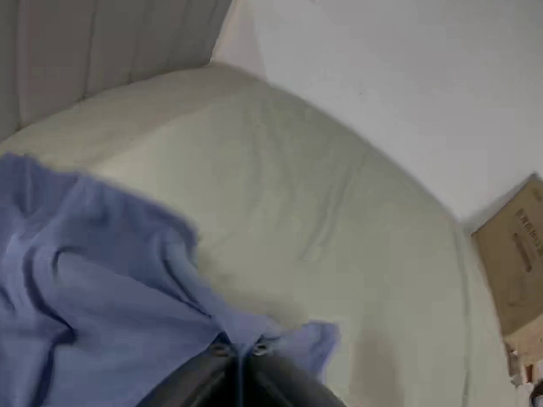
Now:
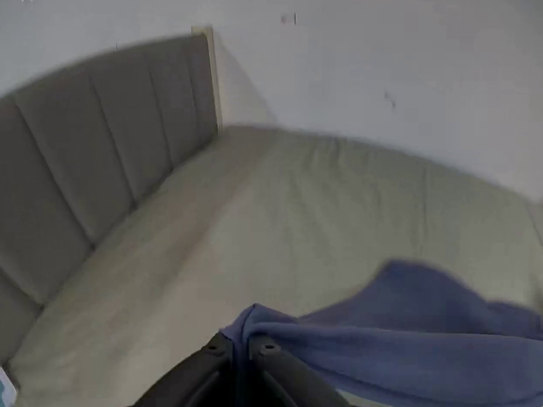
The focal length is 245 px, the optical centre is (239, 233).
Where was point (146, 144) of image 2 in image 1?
[161, 36]
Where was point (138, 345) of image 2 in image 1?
[117, 153]
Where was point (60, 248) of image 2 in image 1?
[65, 75]
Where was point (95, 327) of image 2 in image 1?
[76, 136]
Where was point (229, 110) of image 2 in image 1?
[226, 50]
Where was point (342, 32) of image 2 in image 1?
[345, 27]
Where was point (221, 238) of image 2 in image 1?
[202, 115]
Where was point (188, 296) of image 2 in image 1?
[169, 135]
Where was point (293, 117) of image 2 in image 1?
[277, 75]
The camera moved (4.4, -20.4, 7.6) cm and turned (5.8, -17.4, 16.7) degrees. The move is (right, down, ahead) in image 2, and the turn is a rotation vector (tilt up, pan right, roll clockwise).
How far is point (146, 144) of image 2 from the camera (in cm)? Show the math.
Same point in image 1: (161, 36)
Lens distortion: too large to triangulate
Estimated depth ≈ 53.2 cm
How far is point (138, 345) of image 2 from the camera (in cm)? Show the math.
Same point in image 1: (117, 153)
Lens distortion: too large to triangulate
Estimated depth ≈ 31.0 cm
